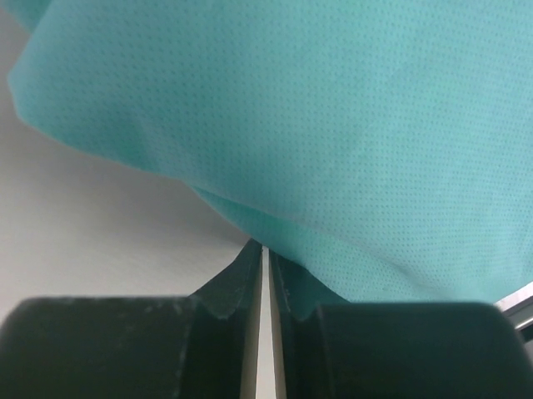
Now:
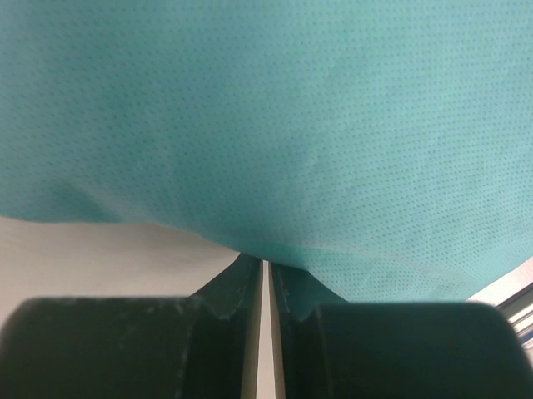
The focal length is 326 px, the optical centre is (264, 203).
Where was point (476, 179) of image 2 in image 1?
out of view
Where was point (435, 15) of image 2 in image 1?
out of view
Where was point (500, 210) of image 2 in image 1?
out of view
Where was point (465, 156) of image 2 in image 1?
out of view
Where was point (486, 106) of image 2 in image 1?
out of view
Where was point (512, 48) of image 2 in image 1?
out of view
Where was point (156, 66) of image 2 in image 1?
out of view
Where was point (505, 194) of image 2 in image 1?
out of view
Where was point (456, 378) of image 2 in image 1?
on the gripper
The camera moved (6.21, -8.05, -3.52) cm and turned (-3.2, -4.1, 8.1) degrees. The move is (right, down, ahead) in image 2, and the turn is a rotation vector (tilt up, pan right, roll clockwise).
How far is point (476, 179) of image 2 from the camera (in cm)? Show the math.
Same point in image 1: out of view, so can't triangulate
Estimated depth ≈ 12.8 cm
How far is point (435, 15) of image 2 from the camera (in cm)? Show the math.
Same point in image 1: out of view, so can't triangulate
Estimated depth ≈ 10.7 cm
